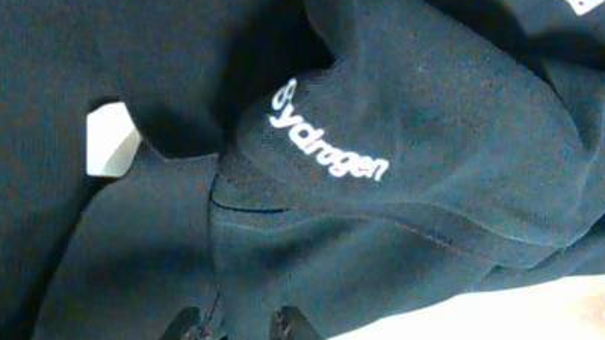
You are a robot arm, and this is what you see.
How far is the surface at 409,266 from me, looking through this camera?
about 19.7 cm
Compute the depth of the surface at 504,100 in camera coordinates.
about 15.5 cm
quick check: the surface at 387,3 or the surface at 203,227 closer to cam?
the surface at 387,3
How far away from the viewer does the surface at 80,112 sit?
about 15.4 cm
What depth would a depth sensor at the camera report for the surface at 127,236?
about 17.1 cm
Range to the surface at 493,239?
about 19.3 cm
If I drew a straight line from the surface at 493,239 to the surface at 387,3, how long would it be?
about 10.1 cm
